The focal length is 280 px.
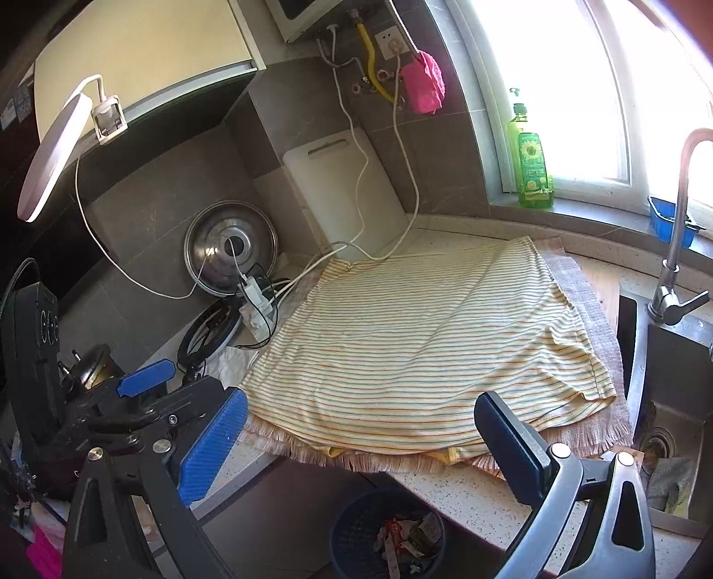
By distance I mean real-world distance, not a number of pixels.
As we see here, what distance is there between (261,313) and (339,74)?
2.275ft

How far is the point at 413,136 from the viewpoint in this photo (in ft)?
1.973

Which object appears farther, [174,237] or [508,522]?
[174,237]

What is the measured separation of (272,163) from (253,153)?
99mm

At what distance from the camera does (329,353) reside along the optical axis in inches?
18.75

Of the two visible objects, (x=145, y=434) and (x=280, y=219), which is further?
(x=280, y=219)

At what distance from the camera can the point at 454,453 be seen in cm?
25.9

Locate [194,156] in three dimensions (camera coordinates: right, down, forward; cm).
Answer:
(-49.2, -45.5, 61.6)

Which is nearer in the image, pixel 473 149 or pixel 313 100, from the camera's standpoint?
pixel 473 149

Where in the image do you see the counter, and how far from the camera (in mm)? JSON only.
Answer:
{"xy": [450, 488], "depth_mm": 248}

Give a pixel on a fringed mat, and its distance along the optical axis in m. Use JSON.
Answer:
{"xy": [592, 318], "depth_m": 0.309}

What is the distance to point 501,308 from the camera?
0.403 meters

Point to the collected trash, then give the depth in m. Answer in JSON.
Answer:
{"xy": [408, 541], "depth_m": 0.434}

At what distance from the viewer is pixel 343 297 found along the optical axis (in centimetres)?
60.9

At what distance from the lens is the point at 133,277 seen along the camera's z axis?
1.964 feet

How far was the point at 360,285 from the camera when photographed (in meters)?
0.624

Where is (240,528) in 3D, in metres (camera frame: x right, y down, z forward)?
(-0.244, 0.451, 0.386)

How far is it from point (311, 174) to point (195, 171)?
374 mm

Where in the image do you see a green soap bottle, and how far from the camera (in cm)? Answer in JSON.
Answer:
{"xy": [533, 172], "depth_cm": 44.8}

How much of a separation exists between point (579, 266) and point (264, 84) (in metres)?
0.838

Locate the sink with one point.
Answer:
(669, 392)

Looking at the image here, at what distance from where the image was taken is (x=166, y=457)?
0.065m
